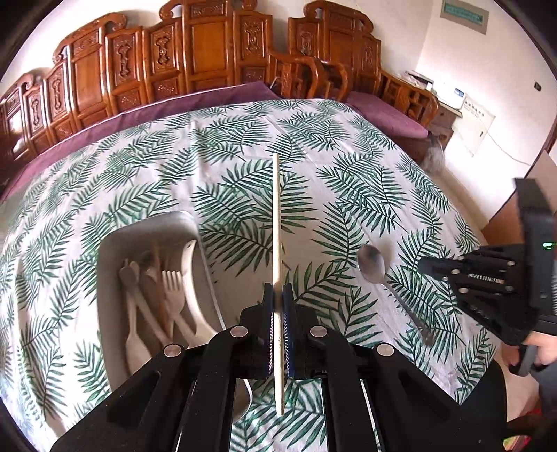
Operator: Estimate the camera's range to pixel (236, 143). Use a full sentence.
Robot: Pixel (236, 143) lies at roughly 15.2 inches from the camera.
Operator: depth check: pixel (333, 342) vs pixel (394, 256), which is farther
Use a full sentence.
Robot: As for pixel (333, 342) and pixel (394, 256), the farther away is pixel (394, 256).
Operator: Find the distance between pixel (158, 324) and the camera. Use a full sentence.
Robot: Pixel (158, 324) has a depth from the camera of 7.2 inches.
